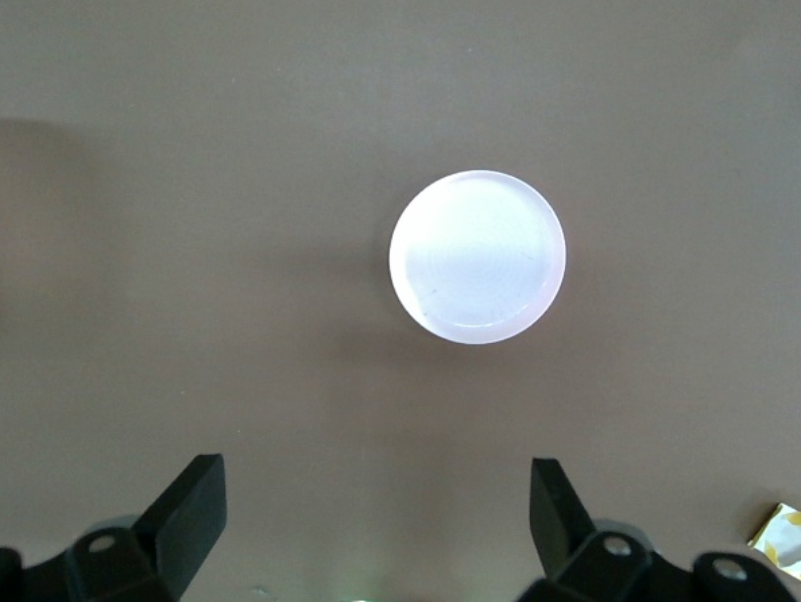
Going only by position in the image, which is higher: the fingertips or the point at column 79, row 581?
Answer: the fingertips
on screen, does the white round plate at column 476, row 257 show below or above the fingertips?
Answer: above
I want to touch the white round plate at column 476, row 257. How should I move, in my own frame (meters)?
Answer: 0.078 to the right / 0.038 up / 0.401 forward
